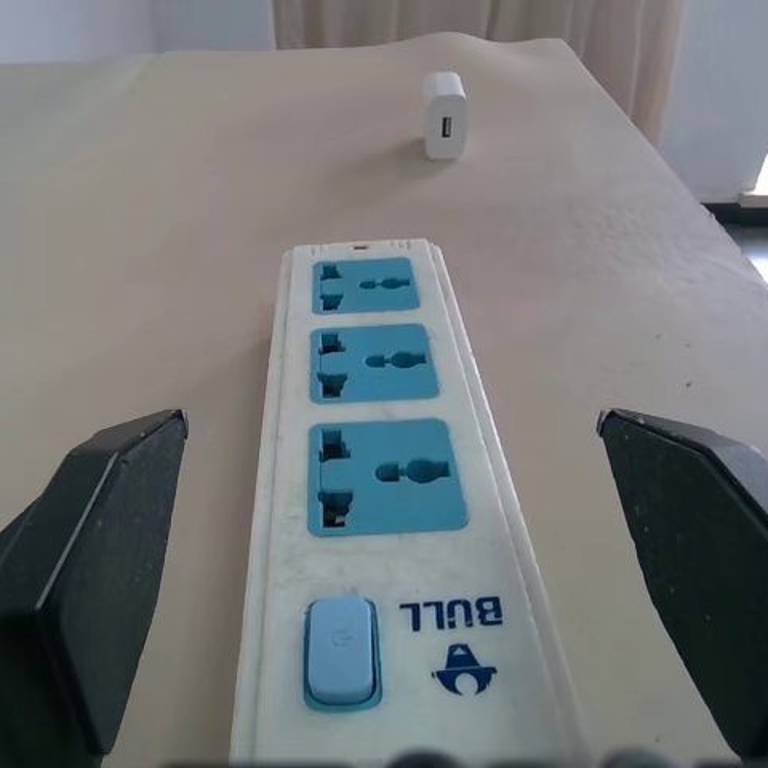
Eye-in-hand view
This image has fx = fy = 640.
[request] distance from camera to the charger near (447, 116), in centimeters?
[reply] 35.6 cm
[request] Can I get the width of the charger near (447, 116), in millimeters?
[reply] 24 mm
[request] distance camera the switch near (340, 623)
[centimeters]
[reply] 11.1 cm
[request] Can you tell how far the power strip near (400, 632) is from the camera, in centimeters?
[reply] 11.2 cm
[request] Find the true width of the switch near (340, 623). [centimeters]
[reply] 1.1 cm
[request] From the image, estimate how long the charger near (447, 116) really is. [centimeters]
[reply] 5.0 cm
